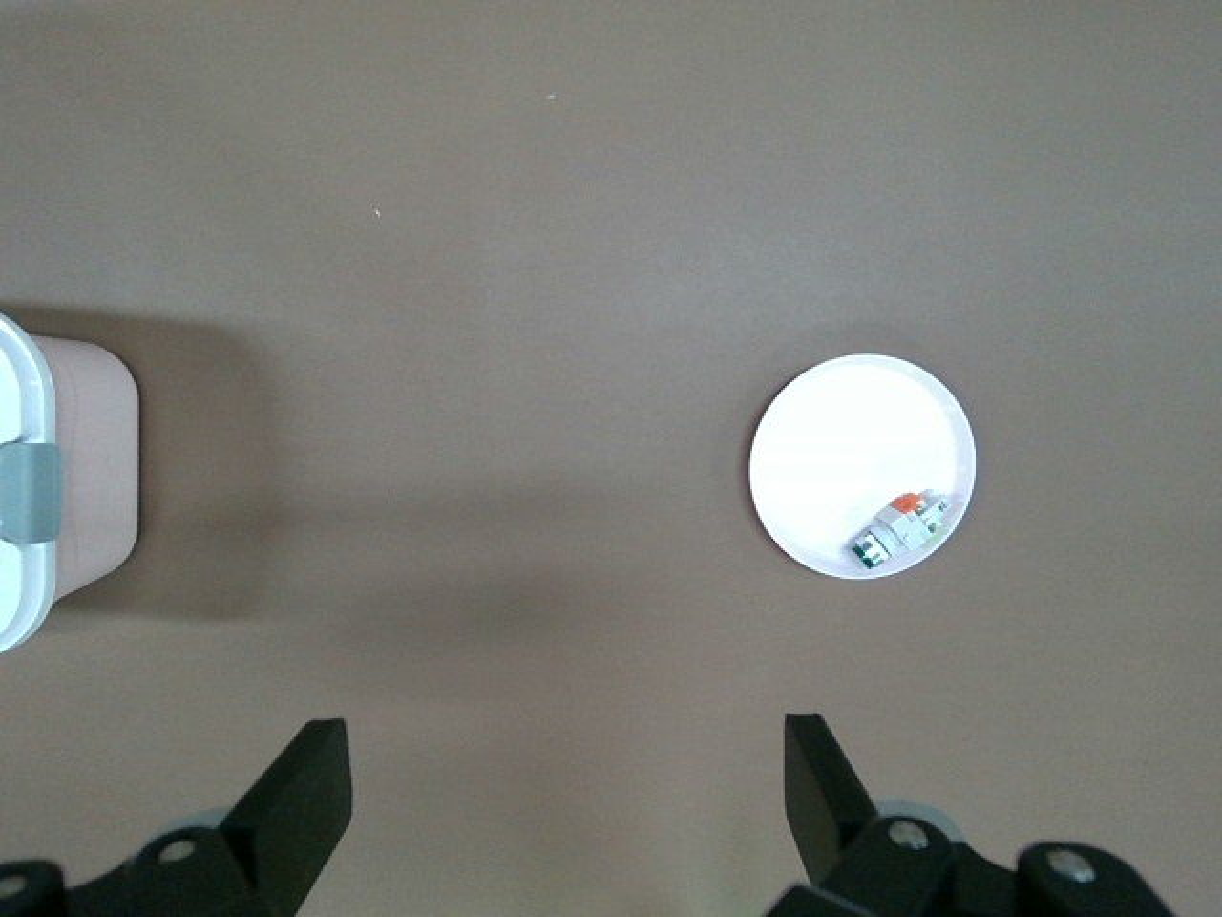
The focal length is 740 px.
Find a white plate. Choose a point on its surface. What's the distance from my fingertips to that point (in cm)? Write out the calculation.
Where the fingertips would meet: pixel (566, 730), depth ~ 16.4 cm
White plate: pixel (863, 430), depth ~ 60.9 cm
Ahead = object depth - fingertip depth = 60.9 - 16.4 = 44.5 cm
Right of the fingertips ~ 21.6 cm
Down from the fingertips ~ -8.5 cm
Distance = sqrt(ahead**2 + right**2 + down**2) = sqrt(44.5**2 + 21.6**2 + (-8.5)**2) = 50.2 cm
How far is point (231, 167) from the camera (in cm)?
59.5
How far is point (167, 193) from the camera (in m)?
0.598
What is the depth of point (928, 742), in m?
0.644
